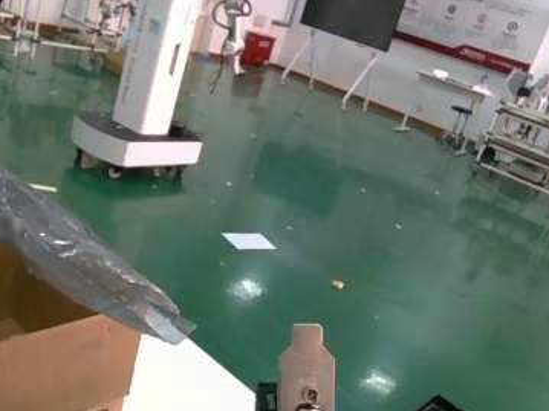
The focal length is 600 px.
(1) the depth at pixel (35, 61)? Measure in centimetres. Tell me briefly.
Solution: In camera coordinates, pixel (35, 61) has a depth of 534 cm.
(2) In terms of distance from the camera, does pixel (236, 234) exceed pixel (525, 122)?
Solution: No
(3) Pixel (404, 61) farther than pixel (390, 350) by? Measure in centimetres. Tell me briefly.
Solution: The extra depth of pixel (404, 61) over pixel (390, 350) is 472 cm.
(4) What depth would a depth sensor at the camera report for pixel (480, 292)? Measure in centimetres. Use a full sentence.
Solution: From the viewpoint of this photo, pixel (480, 292) is 337 cm away.
(5) Estimate the camera's range to pixel (107, 179). Measure in centimetres. Tell me briefly.
Solution: By my estimate, pixel (107, 179) is 337 cm from the camera.
